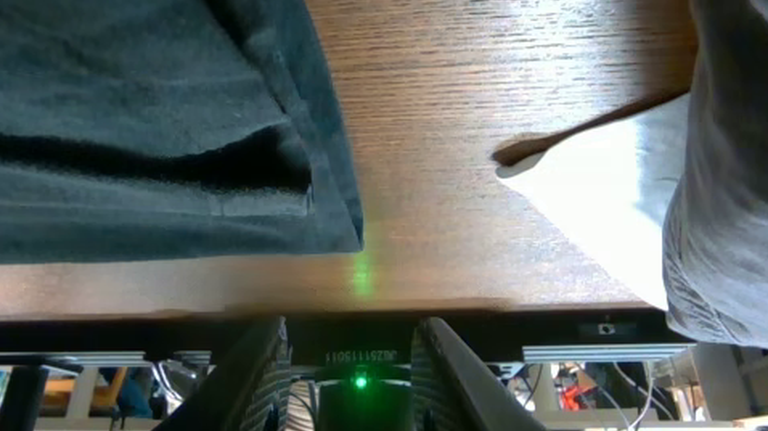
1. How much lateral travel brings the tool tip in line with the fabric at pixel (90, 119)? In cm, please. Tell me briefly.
Approximately 6.2 cm to the left.
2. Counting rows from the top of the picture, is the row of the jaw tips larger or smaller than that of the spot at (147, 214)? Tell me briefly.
The row number is larger for the jaw tips.
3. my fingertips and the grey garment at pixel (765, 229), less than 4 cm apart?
No
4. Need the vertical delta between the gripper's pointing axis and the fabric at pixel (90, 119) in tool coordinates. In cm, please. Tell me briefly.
Offset is 2.7 cm up.
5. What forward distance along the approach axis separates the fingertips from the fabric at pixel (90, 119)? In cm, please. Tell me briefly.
4.4 cm.
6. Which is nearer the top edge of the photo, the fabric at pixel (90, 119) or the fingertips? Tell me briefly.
The fabric at pixel (90, 119) is closer to the top edge than the fingertips.
